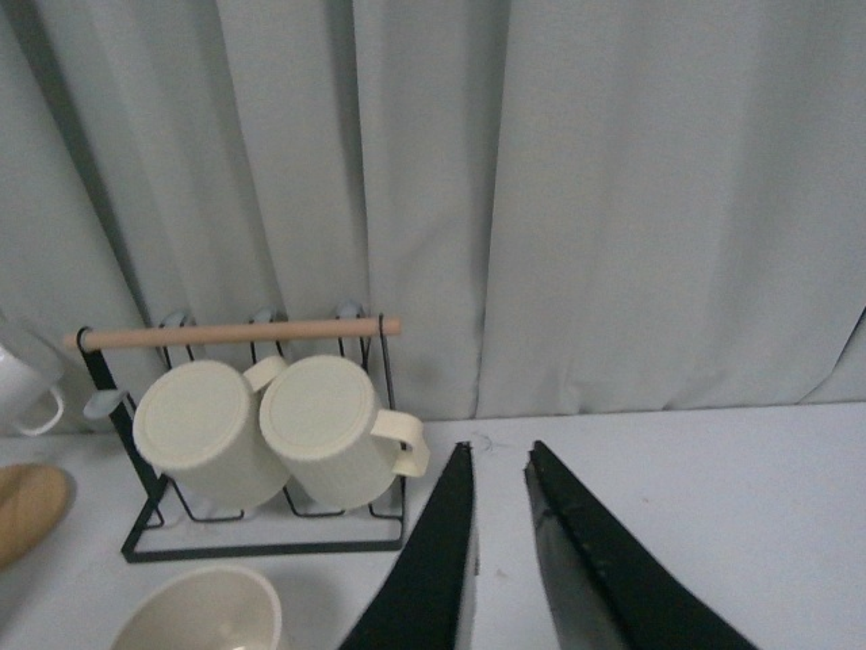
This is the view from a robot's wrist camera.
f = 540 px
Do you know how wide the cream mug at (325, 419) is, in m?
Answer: About 0.072 m.
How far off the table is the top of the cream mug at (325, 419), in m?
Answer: About 0.172 m.
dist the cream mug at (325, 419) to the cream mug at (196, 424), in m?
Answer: About 0.081 m.
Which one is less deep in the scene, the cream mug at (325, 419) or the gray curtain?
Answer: The cream mug.
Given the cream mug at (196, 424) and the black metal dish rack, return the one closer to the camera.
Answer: The cream mug.
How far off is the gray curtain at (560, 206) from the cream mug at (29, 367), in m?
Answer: About 0.420 m.
